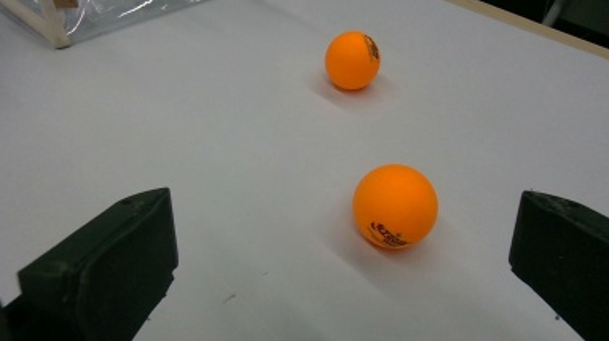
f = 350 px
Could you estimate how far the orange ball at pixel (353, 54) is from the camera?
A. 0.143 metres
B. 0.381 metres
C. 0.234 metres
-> C
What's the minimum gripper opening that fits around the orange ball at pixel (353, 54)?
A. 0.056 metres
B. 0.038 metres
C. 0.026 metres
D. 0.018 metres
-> B
